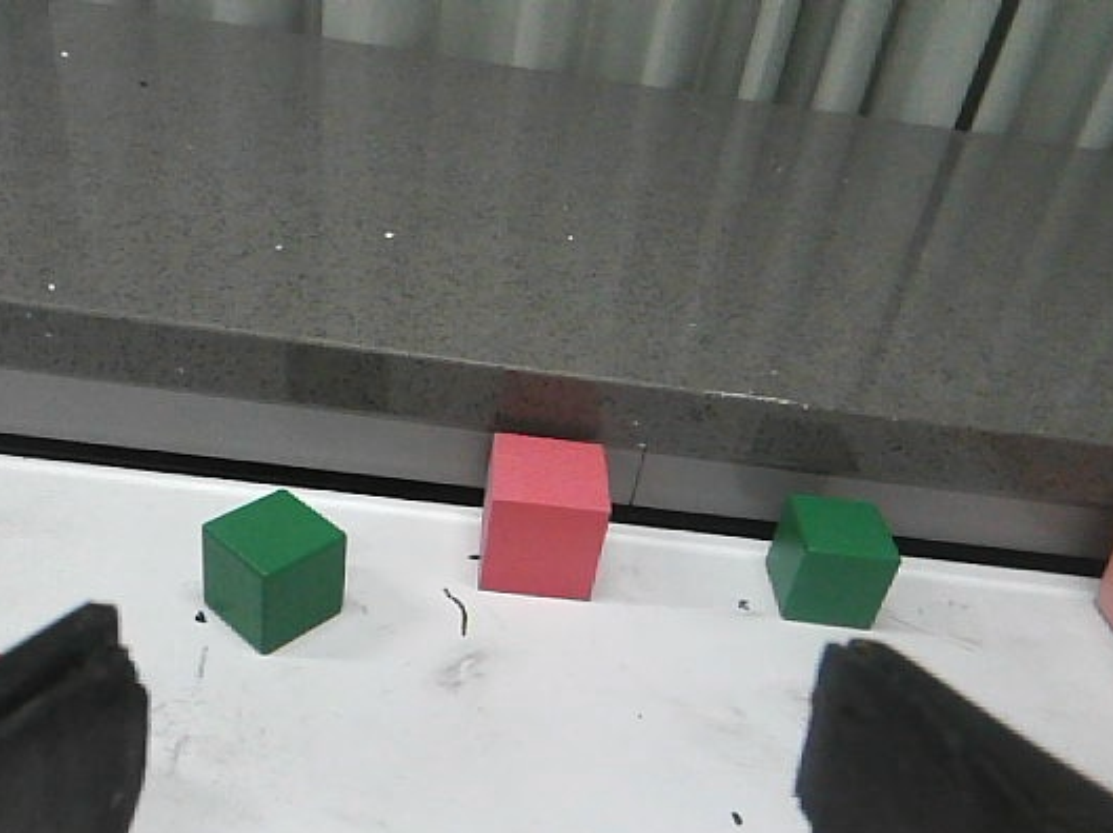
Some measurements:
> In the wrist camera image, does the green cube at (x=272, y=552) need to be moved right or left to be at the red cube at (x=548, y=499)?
right
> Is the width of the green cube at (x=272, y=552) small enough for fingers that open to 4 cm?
nope
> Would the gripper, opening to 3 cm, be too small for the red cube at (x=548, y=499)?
yep
